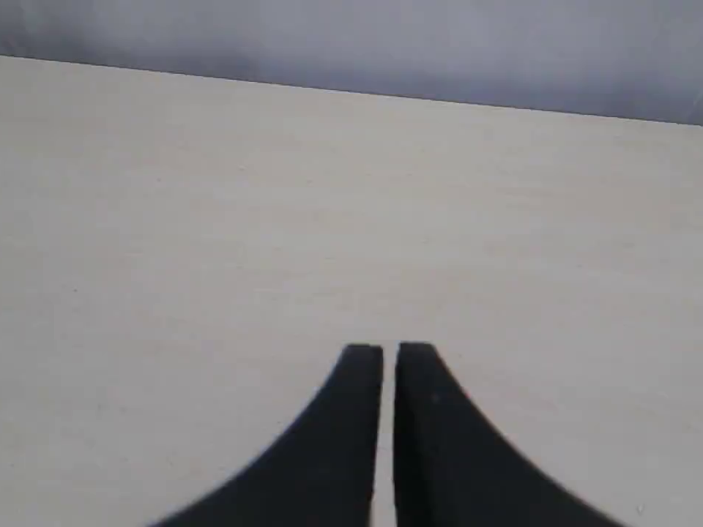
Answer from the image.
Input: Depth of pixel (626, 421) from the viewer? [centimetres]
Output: Roughly 33.1 centimetres.
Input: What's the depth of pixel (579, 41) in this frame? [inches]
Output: It's about 24.8 inches away.
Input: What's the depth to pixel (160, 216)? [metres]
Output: The depth is 0.466 metres.
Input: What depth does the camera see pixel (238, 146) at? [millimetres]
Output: 558 millimetres from the camera.
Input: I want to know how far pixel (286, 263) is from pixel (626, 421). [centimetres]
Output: Around 22.1 centimetres, point to point.
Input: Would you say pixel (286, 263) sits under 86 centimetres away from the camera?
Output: Yep
